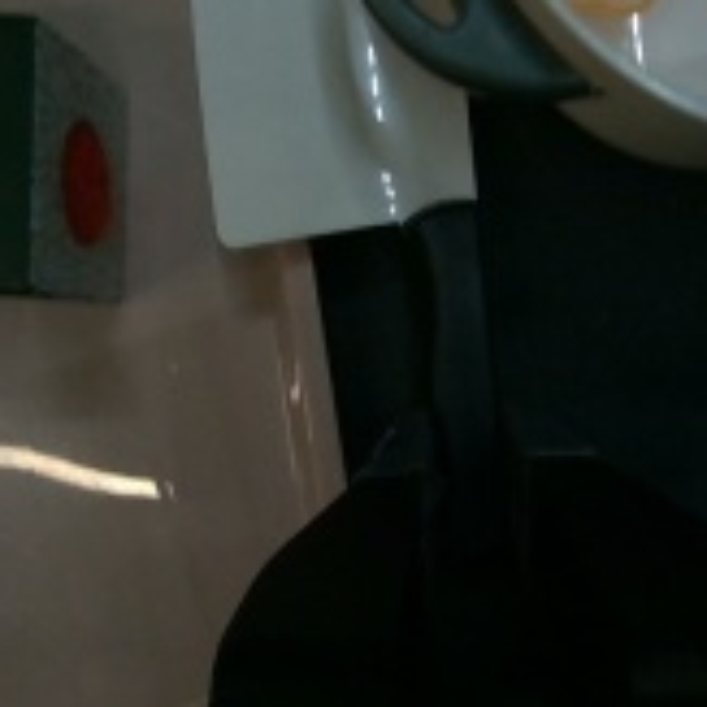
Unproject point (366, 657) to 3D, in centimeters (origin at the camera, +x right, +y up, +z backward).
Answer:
(0.1, -2.4, -7.3)

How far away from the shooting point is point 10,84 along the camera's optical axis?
0.411 feet

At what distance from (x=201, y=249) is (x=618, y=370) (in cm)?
9.7

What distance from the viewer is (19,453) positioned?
170 mm

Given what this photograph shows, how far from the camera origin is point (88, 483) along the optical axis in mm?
167

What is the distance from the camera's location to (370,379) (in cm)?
15.2

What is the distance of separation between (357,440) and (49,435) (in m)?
0.074

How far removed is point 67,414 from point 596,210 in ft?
0.419

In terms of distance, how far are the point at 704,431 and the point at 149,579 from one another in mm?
129

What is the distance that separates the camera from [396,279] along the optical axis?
151 millimetres

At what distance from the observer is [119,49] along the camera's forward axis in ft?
0.545

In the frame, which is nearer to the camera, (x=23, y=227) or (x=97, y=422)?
(x=23, y=227)

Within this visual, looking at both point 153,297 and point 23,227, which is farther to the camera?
point 153,297

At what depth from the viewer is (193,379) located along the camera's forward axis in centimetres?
16.2

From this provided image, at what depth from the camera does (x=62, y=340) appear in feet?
0.552

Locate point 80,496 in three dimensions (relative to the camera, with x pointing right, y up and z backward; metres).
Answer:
(-0.064, -0.025, -0.167)

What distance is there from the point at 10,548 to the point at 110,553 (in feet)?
0.083

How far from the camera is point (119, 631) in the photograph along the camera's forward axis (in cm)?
16.5

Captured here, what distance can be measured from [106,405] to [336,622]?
4.13 inches

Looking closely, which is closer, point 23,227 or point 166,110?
point 23,227

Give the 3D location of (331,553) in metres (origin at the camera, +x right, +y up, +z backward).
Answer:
(-0.003, -0.020, -0.091)
